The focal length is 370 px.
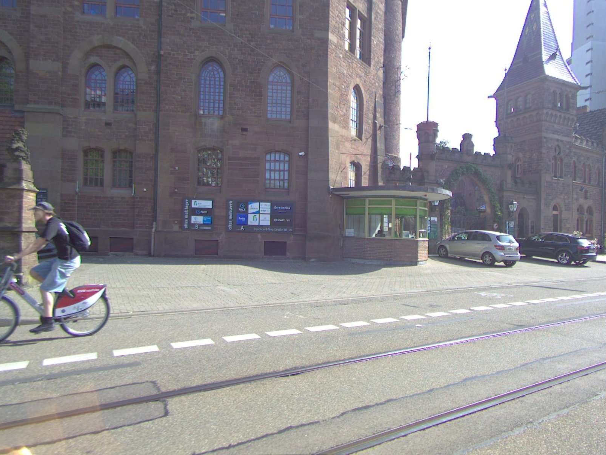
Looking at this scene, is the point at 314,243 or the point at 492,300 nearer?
the point at 492,300

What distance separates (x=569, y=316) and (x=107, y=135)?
1699 cm

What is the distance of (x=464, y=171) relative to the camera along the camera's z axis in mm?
23608

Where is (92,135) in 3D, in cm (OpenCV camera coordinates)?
(-905, -380, 1595)

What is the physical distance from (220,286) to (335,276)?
4.10 metres

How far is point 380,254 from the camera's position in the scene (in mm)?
16076

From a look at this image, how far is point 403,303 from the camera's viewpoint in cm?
812

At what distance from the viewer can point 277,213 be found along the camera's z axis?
16.5 meters

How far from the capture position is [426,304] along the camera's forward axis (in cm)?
815

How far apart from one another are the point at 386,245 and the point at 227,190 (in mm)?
7236

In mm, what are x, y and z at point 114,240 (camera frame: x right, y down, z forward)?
(-2737, 175, 5386)

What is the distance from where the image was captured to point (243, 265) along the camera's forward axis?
13624mm

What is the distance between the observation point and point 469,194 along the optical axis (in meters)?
65.9

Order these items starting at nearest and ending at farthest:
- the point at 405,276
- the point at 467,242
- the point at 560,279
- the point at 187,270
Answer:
the point at 187,270, the point at 405,276, the point at 560,279, the point at 467,242

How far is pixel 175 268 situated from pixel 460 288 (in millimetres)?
8911

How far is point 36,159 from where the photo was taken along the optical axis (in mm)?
15291

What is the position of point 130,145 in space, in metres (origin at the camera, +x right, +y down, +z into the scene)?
(-7.51, -3.43, 16.14)

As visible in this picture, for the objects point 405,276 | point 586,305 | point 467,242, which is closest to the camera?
point 586,305

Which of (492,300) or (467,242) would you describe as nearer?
(492,300)

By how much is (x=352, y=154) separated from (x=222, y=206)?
23.2ft

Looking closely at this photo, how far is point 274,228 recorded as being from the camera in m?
16.5

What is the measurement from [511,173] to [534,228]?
4352 millimetres
